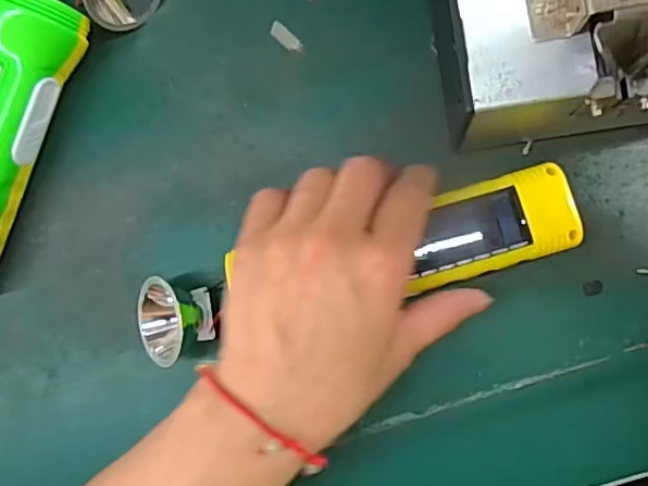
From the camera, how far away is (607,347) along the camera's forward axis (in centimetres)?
31.0

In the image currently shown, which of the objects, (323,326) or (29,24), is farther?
(29,24)

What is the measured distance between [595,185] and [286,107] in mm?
169

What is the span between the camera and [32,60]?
0.32 metres

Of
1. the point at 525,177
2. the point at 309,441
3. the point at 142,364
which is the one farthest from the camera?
the point at 142,364

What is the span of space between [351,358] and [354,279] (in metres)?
0.03

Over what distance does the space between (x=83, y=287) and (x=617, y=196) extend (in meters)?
0.29

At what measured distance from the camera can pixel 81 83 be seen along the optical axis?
0.35 m

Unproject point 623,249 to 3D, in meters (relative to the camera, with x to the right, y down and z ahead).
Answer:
(0.151, 0.003, 0.310)

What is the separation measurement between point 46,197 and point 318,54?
173 millimetres

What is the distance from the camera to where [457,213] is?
0.941 ft

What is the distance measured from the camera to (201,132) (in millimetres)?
343

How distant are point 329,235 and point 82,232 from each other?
0.569 ft

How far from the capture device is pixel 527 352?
12.39 inches

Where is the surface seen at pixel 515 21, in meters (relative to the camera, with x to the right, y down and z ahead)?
(0.077, -0.089, 0.246)

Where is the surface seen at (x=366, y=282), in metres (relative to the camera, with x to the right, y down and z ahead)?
(0.016, 0.015, 0.233)

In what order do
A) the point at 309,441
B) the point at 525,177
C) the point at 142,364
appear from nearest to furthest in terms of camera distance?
the point at 309,441, the point at 525,177, the point at 142,364

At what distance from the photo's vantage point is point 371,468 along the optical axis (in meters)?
0.34

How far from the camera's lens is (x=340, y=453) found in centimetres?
34.4

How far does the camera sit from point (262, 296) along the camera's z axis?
0.24 meters

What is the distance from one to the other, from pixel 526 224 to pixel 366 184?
82 mm

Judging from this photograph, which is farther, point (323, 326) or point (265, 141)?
point (265, 141)

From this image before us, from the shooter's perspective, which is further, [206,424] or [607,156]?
[607,156]
